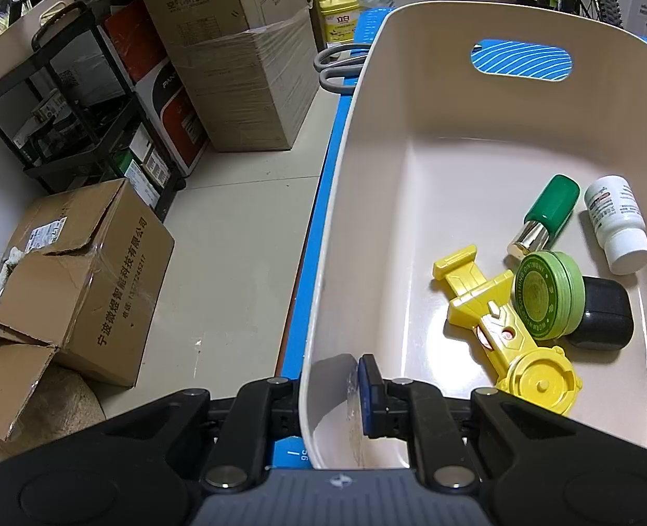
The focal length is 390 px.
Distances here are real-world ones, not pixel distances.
Measure the straight-line distance from the spot at pixel (486, 152) to the spot at pixel (250, 294).
603 millimeters
Are the camera and the spot at pixel (486, 152) less than 690 millimeters apart? Answer yes or no.
yes
Report the depth value at the spot at pixel (567, 168).
260 millimeters
The spot at pixel (471, 20) from the spot at pixel (349, 9), distance?
1195 millimeters
Quick one: depth of the spot at pixel (633, 127)?
206 millimeters
Which is closer: the spot at pixel (250, 294), the spot at pixel (349, 9)?
the spot at pixel (250, 294)
